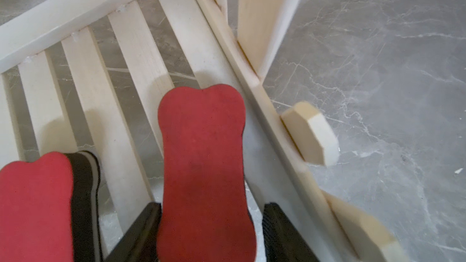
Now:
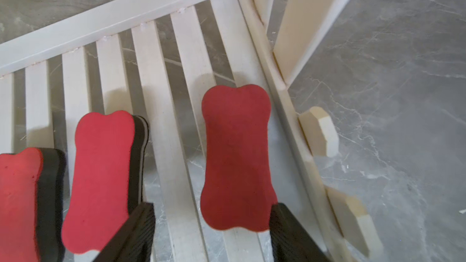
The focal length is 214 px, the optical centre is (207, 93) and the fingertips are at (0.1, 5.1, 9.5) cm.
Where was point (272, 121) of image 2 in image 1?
[250, 125]
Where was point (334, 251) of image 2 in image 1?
out of view
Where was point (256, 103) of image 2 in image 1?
[227, 108]
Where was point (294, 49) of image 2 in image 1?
[261, 35]
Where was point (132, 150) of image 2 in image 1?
[72, 203]
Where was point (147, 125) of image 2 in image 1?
[96, 162]
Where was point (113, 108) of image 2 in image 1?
[48, 147]
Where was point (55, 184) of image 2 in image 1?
out of view
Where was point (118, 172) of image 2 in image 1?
[56, 239]
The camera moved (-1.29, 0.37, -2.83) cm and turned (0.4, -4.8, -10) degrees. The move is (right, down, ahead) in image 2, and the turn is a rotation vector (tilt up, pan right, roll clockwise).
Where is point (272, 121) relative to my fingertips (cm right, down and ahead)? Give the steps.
Match in image 1: (250, 125)
Lens distortion: small
Without the rotation = (250, 125) rotated by (-0.4, 4.8, 10) degrees = (262, 136)
Shift in y = 136 - 121 = 15 px
Pixels from centre = 136 - 93 = 43 px
Depth = (focal length * move down - pixels from centre * move ahead) / shift = (214 * 0.37 - 43 * (-2.83)) / 15 = (79.18 - (-121.69)) / 15 = 200.87 / 15 = 13.4 cm
Right of the camera ~ 4.1 cm
Down from the camera ~ 1.6 cm
From the fingertips = (right, down, depth) - fingertips = (4.1, 1.6, 13.4) - (0.1, 5.1, 9.5) = (4.0, -3.5, 3.9) cm
Between the fingers? no
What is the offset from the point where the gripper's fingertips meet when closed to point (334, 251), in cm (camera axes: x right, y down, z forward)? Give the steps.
Match in image 1: out of view, so can't triangulate
Depth ~ 10.6 cm
Right of the camera ~ 6.2 cm
Down from the camera ~ 7.3 cm
From the fingertips = (right, down, depth) - fingertips = (6.2, 7.3, 10.6) - (0.1, 5.1, 9.5) = (6.1, 2.2, 1.1) cm
Between the fingers? no
